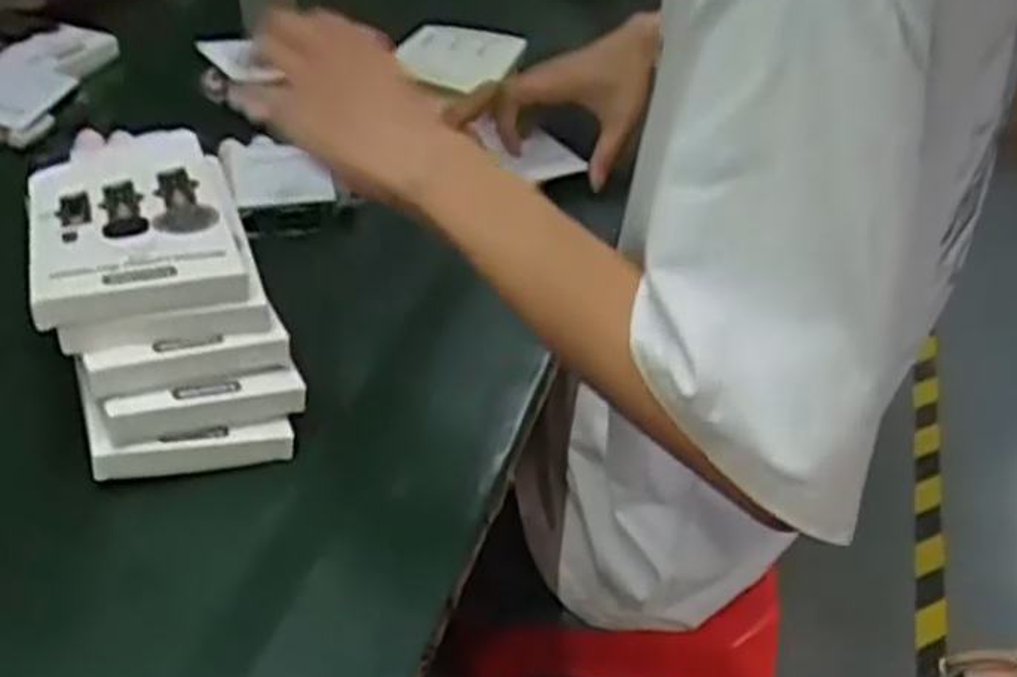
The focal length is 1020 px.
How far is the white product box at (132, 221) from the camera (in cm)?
55.2
